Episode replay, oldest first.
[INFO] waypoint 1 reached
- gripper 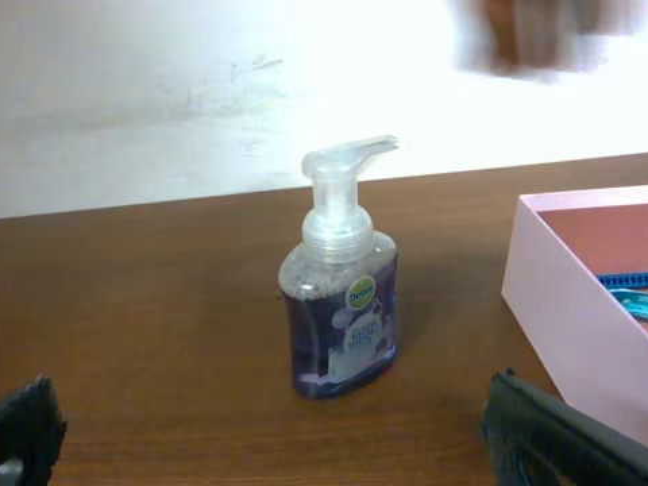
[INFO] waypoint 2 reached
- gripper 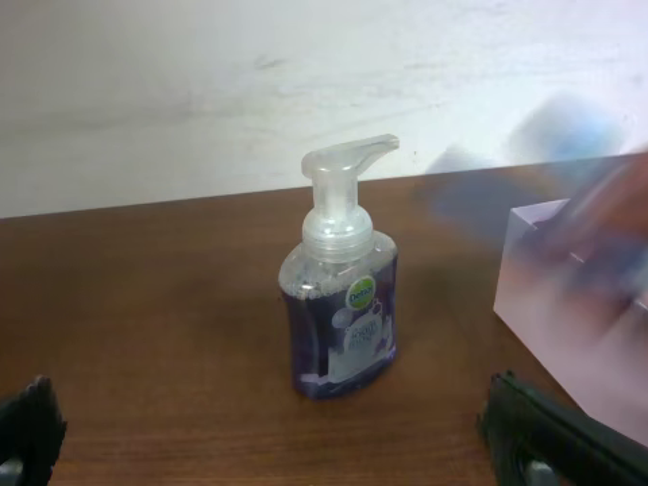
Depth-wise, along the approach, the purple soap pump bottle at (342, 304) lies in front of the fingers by 5.9 inches.
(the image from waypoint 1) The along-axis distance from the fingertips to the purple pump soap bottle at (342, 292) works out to 5.8 inches.
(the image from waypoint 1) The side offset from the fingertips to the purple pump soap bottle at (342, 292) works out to 1.6 inches to the right.
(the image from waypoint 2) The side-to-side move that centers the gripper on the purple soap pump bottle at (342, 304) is 1.6 inches to the right.
